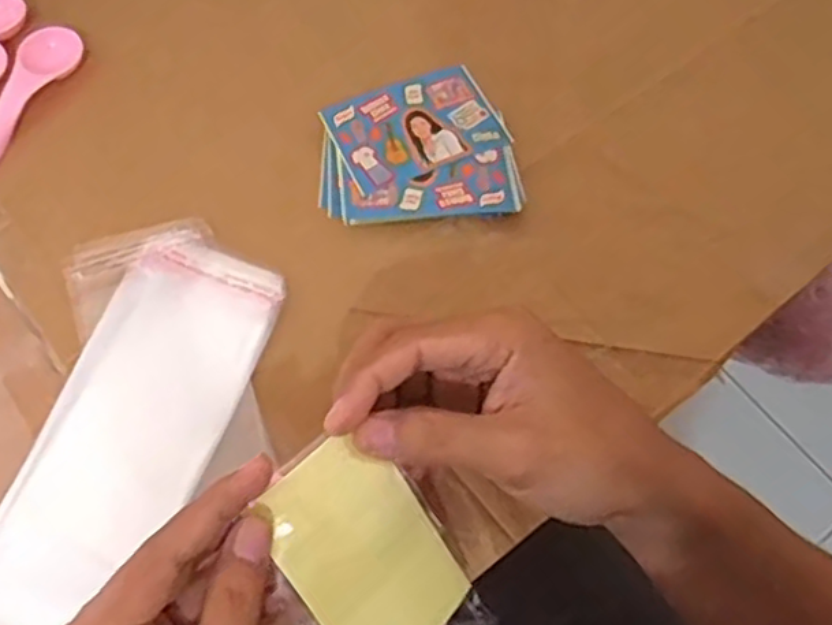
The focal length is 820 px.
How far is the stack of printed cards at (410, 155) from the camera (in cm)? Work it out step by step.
Edge pixels: (322, 149), (513, 147)
Real span: about 10.4 cm
Span in the image = sqrt((513 - 322)^2 + (149 - 147)^2) = 191 px
Distance = focal length * real span / span in the image = 820 * 10.4 / 191 = 44.6 cm
